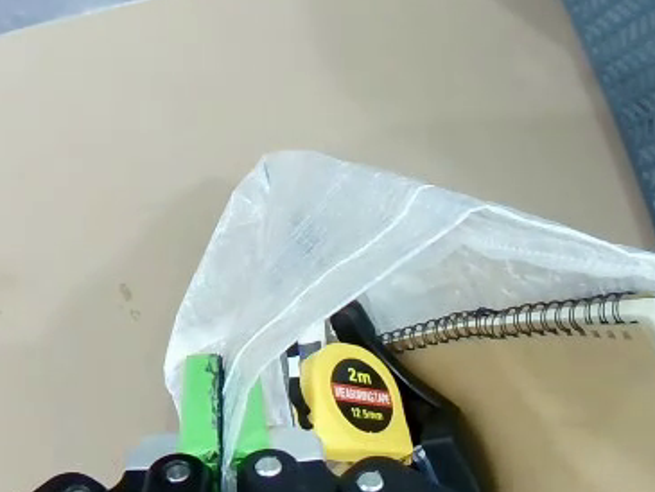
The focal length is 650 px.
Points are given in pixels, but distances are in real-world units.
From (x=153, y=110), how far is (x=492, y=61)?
237 millimetres

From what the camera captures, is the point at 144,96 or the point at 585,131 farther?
the point at 585,131

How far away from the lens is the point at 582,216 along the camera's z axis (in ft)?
1.465

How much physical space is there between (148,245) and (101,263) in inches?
1.12

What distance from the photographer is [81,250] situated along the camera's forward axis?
1.138 ft

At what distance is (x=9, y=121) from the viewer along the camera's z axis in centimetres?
34.1

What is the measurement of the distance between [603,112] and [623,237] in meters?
0.096

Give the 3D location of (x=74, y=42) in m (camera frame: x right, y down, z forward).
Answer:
(-0.150, -0.123, 0.357)

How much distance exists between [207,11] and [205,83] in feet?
0.160

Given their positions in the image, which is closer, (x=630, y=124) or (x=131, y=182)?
(x=131, y=182)

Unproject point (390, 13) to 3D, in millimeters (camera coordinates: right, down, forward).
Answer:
(45, -156, 420)

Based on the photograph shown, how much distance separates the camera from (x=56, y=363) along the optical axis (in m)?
0.336

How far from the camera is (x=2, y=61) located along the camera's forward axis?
0.343m

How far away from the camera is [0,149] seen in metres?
0.338

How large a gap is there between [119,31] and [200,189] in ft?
0.362

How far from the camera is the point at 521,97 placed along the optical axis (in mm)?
442

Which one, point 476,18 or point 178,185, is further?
point 476,18

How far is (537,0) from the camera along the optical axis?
0.458 metres

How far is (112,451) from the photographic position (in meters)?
0.339

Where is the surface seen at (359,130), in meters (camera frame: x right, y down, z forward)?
(0.021, -0.072, 0.403)

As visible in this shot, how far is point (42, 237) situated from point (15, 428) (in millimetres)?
109
